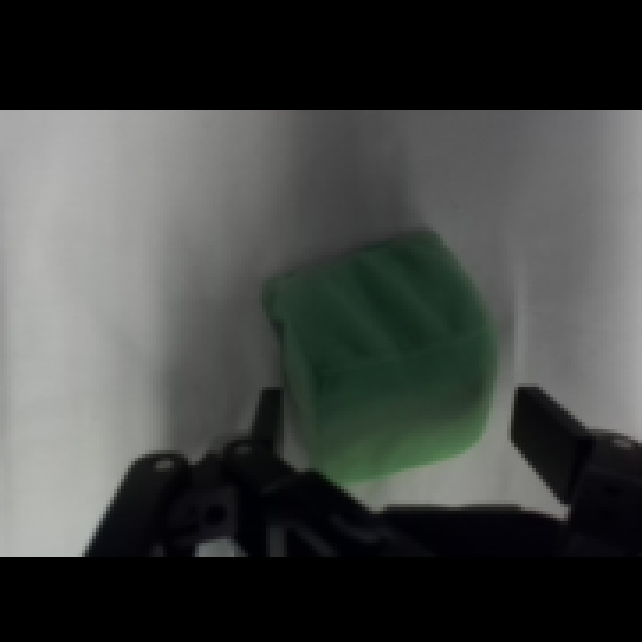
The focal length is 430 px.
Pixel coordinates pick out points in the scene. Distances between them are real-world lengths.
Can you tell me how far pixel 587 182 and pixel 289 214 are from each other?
0.471 ft

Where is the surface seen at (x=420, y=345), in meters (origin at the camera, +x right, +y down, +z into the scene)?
(0.036, 0.009, 0.154)

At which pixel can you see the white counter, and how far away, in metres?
[69, 292], 0.178 metres

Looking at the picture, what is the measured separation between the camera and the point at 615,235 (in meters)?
0.209

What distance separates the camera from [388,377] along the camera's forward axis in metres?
0.151

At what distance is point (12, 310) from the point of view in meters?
0.175

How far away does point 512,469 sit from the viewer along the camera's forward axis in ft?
0.661

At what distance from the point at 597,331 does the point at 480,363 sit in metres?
0.092

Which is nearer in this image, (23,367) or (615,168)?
(23,367)

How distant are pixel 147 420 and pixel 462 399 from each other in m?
0.130

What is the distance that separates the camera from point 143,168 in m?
0.182

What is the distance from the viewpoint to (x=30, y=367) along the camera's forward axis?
176 millimetres

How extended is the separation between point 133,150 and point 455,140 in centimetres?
14.1

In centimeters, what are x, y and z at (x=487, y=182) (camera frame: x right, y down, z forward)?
(7.7, -6.4, 20.1)

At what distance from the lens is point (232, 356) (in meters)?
0.186

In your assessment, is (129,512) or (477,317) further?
(477,317)

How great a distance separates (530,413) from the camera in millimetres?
136

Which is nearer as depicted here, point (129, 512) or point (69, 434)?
point (129, 512)
